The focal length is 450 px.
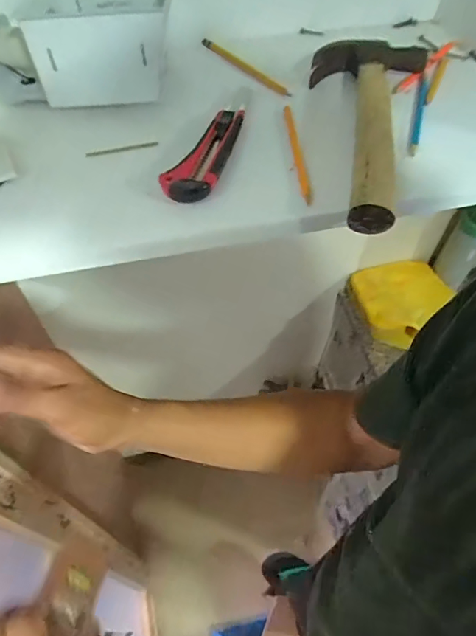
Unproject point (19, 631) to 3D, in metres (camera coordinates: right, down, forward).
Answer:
(-0.150, 0.215, 0.310)

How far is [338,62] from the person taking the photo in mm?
493

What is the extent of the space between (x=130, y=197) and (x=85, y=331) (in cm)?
70.6

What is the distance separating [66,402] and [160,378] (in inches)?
36.80

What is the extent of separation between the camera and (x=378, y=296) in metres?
1.04

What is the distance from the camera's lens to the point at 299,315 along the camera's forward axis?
1.24 metres

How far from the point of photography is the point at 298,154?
1.440ft

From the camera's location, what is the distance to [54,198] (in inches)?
15.80

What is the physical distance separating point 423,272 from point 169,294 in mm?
599

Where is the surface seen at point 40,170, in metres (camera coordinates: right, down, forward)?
(-0.182, -0.136, 0.415)

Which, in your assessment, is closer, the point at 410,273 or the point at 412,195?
the point at 412,195

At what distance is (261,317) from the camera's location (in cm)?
121.9

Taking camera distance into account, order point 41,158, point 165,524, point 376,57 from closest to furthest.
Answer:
point 41,158 → point 376,57 → point 165,524

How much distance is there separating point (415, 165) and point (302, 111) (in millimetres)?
158

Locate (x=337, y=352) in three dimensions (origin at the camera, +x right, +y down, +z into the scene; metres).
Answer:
(0.291, 0.100, 1.320)

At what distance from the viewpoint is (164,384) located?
4.230 feet

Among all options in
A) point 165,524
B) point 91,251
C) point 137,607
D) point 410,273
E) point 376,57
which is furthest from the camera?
point 165,524

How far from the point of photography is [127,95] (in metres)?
0.45

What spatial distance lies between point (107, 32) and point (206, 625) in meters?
1.65

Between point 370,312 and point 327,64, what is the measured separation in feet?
2.08

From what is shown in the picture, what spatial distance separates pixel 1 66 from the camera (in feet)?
1.55

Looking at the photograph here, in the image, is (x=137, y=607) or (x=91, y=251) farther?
(x=137, y=607)

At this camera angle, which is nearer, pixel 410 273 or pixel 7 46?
pixel 7 46
